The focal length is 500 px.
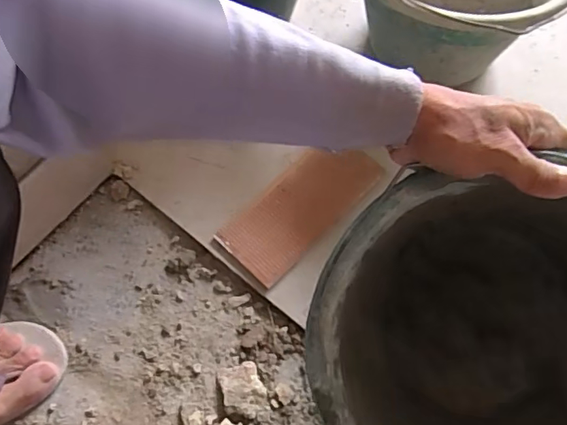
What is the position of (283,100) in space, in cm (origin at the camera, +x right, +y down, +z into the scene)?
(0.0, -6.7, 30.4)

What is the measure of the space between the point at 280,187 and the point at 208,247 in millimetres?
106

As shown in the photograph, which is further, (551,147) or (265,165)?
(265,165)

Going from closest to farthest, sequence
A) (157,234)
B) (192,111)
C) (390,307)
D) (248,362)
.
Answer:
(192,111)
(390,307)
(248,362)
(157,234)

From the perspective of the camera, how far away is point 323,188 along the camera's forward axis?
1.892 feet

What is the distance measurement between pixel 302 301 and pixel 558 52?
0.482 m

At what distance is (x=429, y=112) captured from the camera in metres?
0.299

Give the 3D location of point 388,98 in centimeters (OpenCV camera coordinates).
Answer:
(6.3, -6.8, 29.9)

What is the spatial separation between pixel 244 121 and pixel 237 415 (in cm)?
31.2

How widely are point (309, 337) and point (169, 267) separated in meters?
0.255

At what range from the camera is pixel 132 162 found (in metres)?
0.604

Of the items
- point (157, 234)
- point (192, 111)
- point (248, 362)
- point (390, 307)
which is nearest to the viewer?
point (192, 111)

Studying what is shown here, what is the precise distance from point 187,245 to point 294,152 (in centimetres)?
16.4

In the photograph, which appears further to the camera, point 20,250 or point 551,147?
point 20,250

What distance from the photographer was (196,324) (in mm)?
541

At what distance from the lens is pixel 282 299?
1.764 feet

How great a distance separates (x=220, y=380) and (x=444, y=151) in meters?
0.333

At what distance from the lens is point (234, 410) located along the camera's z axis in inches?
19.55

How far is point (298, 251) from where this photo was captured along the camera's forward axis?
55.0 centimetres

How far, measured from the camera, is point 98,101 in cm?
28.2

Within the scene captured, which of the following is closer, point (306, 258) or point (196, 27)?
point (196, 27)

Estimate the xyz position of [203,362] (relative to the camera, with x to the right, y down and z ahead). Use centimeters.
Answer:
(-8.2, 15.6, 52.5)

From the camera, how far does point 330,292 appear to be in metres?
0.349
